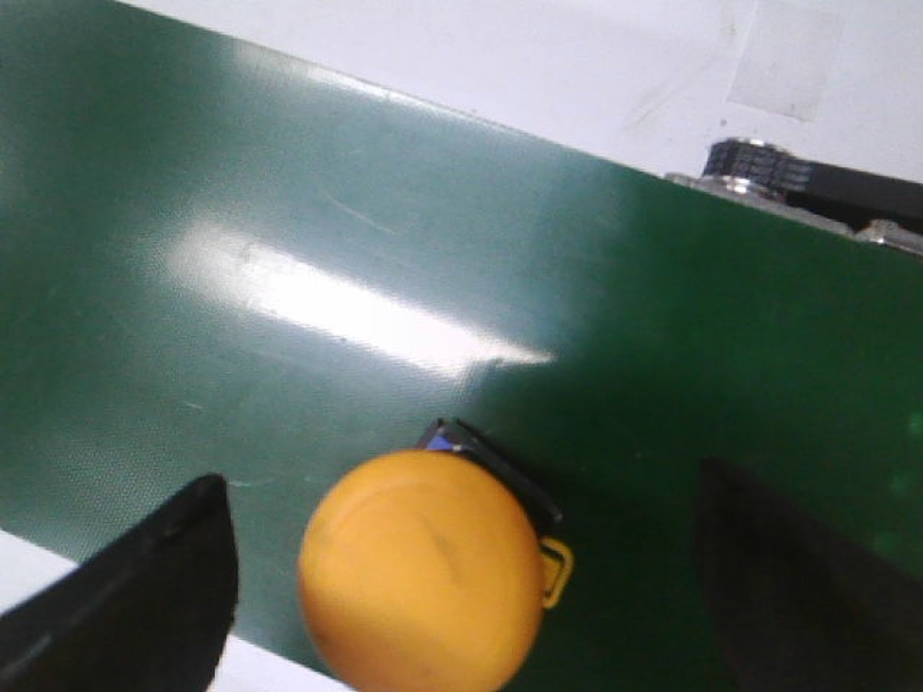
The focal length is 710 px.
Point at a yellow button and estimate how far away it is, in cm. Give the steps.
Location: (421, 568)
Opposite edges: (299, 570), (542, 570)
Size in the image = 542 − 299 = 243 px
Real size ≈ 4.1 cm
Depth = focal length × real size / size in the image = 710 × 4.1 / 243 = 12.0 cm
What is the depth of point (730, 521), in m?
0.104
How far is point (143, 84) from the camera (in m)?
0.202
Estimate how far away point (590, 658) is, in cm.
17.4
